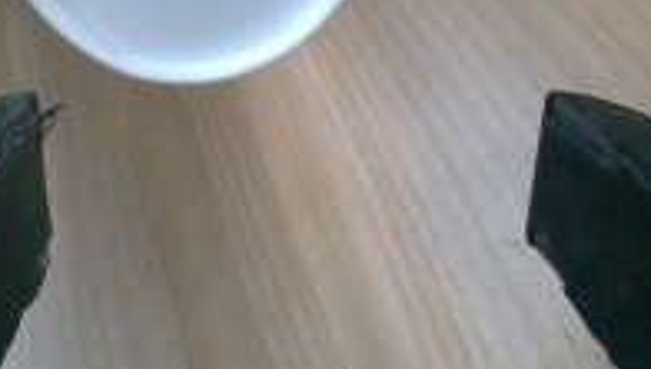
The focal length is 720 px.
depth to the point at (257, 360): 19.2 cm
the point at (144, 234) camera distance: 21.1 cm
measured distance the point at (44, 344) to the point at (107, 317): 1.9 cm
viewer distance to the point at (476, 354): 18.7 cm
